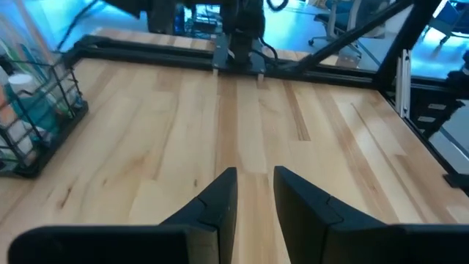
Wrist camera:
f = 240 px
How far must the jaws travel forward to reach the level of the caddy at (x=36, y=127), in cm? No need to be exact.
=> 18 centimetres more.
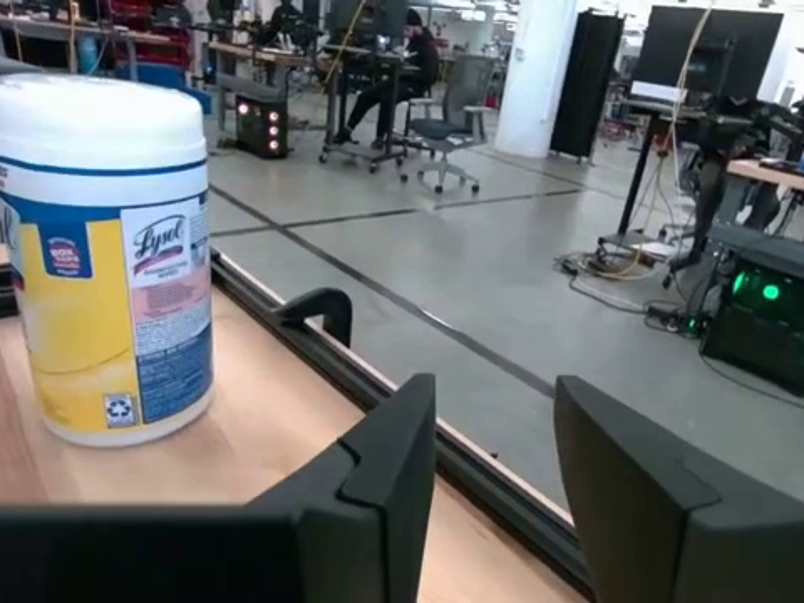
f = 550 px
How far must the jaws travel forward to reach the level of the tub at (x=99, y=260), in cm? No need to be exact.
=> 18 centimetres more.
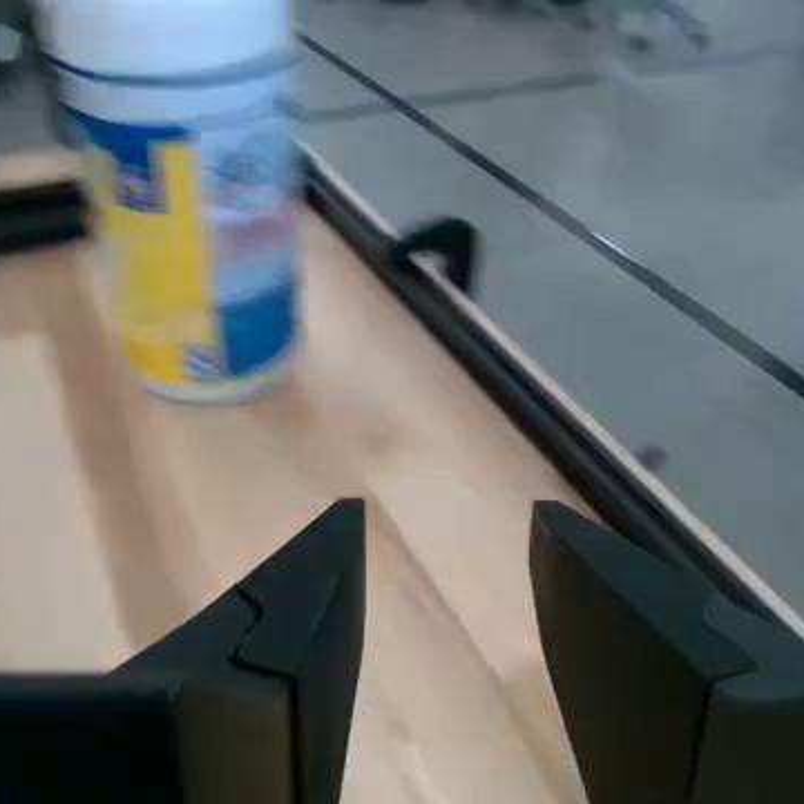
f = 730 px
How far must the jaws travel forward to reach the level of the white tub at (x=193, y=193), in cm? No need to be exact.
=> 24 centimetres more.
